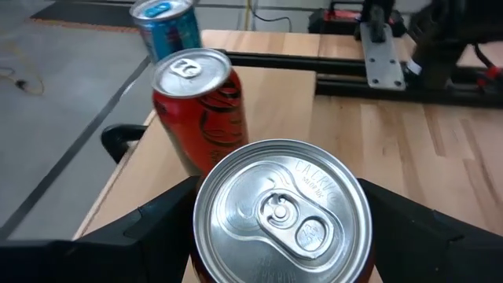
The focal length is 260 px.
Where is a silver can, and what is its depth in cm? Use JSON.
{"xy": [284, 221], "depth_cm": 7.7}
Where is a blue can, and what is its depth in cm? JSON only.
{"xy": [165, 19], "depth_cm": 20.5}
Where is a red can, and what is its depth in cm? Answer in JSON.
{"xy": [196, 83], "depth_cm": 16.5}
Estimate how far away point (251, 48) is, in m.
0.491
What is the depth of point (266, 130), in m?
0.299
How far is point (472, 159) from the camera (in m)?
0.308
